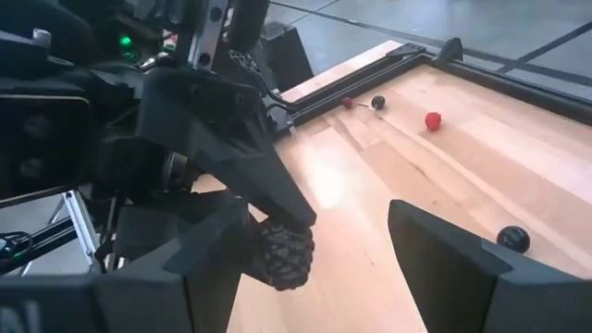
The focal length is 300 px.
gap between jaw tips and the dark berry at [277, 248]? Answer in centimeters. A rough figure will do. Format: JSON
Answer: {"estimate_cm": 2}
